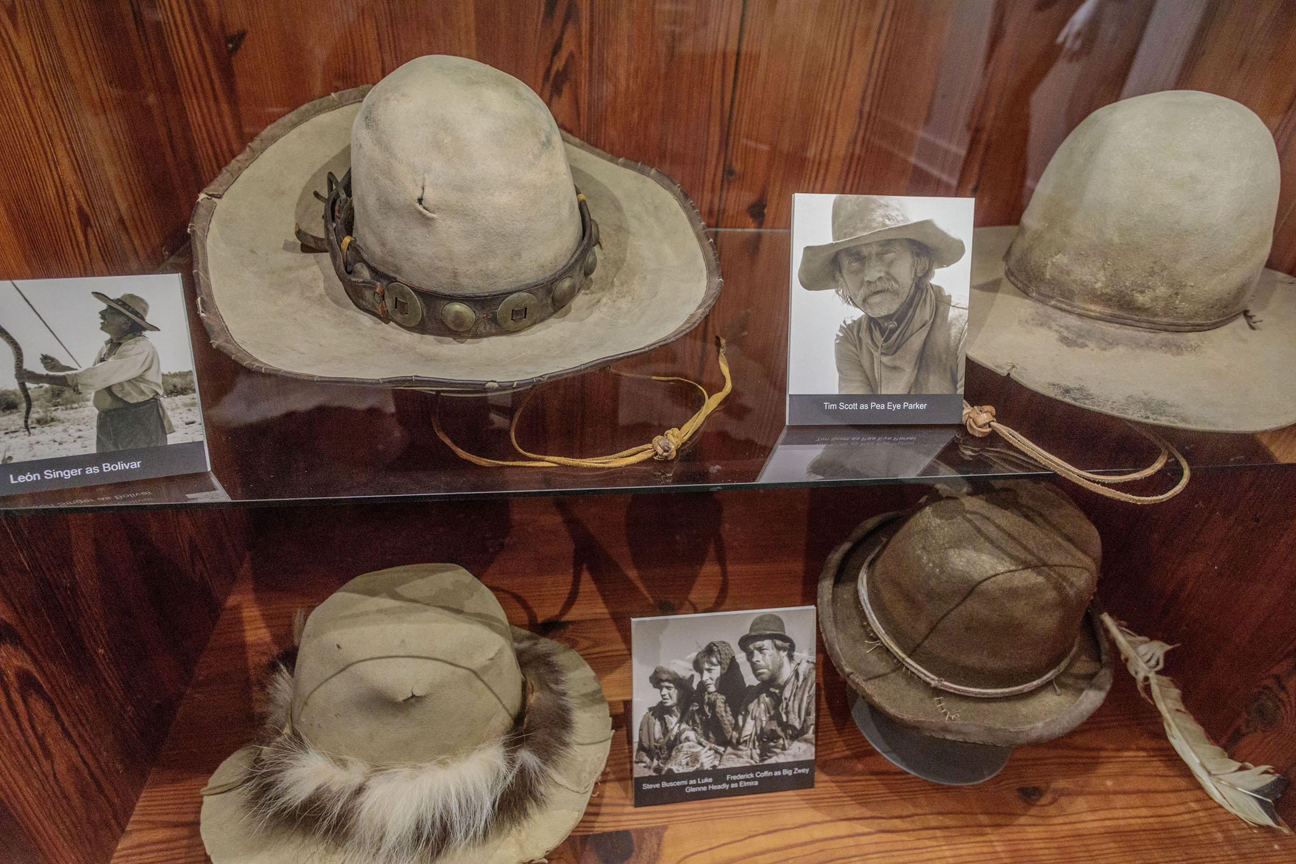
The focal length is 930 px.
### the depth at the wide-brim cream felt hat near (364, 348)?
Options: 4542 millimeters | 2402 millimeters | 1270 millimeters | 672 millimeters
672 millimeters

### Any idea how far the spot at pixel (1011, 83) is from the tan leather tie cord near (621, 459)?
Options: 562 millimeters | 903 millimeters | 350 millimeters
562 millimeters

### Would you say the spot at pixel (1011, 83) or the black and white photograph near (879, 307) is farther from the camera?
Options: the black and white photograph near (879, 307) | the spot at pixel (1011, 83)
the spot at pixel (1011, 83)

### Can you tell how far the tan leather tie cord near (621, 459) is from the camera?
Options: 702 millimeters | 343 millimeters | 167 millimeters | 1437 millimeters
702 millimeters

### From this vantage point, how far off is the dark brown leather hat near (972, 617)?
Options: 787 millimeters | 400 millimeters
787 millimeters

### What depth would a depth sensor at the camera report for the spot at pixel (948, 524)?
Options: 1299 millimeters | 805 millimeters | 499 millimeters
805 millimeters

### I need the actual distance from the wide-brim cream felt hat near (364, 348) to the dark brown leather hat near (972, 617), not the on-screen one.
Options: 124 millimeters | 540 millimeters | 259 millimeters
540 millimeters

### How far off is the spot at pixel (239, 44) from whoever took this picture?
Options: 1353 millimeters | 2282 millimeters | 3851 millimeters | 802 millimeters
802 millimeters

